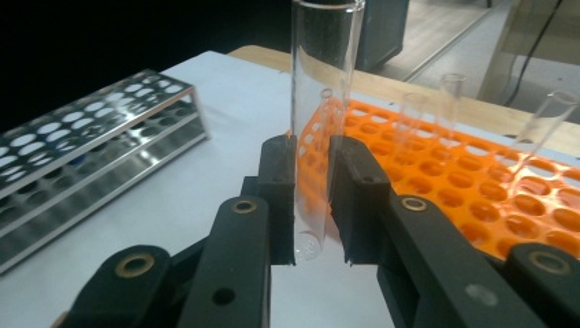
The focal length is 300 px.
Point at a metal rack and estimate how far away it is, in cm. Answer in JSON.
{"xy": [115, 156], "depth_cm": 29.9}
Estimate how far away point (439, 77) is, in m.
1.82
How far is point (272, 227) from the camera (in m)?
0.08
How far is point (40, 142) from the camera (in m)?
0.28
